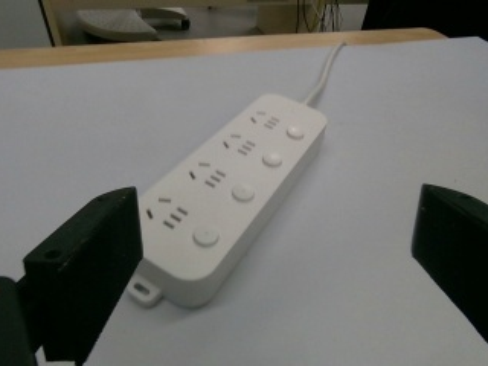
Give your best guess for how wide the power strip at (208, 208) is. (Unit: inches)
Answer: About 2.8 in.
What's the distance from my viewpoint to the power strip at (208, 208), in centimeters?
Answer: About 20.7 cm.
